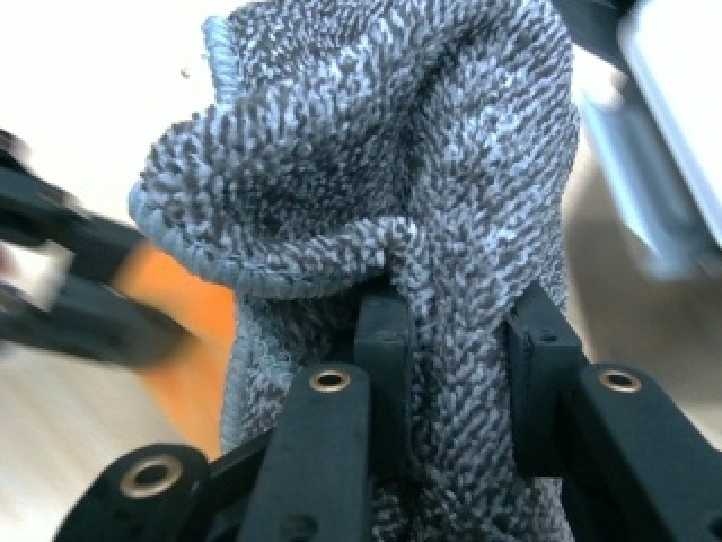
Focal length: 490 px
(1) What's the camera's distance to the grey towel seen at (377, 145) (cm)?
Solution: 8.7
(2) how far away is the surface at (522, 497) from the camera in this shot
[cm]
Solution: 7.7
(3) Measure the straight-line distance from the surface at (522, 497) to the grey towel seen at (377, 145). [cm]
Solution: 6.4
(4) Calculate the distance from the surface at (231, 184) to the surface at (393, 339). [cm]
Solution: 3.5
(5) What's the depth of the surface at (382, 163) in this frame (cm)?
Solution: 8.9
(6) Checking: how far is the surface at (551, 199) from my camera right now (cm)?
Solution: 8.9
(7) Could you tell me how far apart the surface at (551, 199) and the surface at (382, 163) really are (cm)?
Solution: 3.2
(8) Measure the straight-line distance from the surface at (513, 127) to the surface at (490, 159). [cm]
Solution: 0.7
